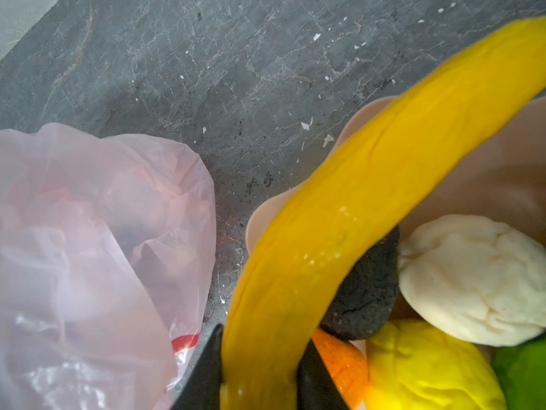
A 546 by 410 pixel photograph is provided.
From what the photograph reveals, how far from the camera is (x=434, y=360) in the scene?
0.126 meters

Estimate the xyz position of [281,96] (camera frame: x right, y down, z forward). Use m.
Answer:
(0.007, -0.098, 0.221)

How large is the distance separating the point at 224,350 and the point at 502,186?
176mm

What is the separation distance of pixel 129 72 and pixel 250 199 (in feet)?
0.774

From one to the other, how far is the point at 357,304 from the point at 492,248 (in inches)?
2.72

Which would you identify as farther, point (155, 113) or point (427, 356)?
point (155, 113)

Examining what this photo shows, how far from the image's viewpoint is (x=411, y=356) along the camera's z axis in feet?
0.425

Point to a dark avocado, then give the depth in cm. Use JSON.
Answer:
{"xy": [364, 295], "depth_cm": 13.1}

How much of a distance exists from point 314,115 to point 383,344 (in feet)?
0.564

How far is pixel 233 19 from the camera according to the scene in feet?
0.793

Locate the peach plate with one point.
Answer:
(502, 152)

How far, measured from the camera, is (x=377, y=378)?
13.0 centimetres

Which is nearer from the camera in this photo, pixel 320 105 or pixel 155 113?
pixel 320 105

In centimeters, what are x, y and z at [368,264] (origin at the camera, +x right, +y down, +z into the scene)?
(5.4, 3.1, 13.2)

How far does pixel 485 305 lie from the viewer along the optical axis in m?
0.114

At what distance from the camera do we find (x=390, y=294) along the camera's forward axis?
0.442 ft

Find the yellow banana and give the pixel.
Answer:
(392, 166)

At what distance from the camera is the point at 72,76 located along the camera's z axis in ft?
1.086

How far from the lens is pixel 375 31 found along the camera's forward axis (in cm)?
19.6

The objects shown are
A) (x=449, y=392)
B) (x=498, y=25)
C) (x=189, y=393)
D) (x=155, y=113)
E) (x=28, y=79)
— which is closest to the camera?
(x=189, y=393)
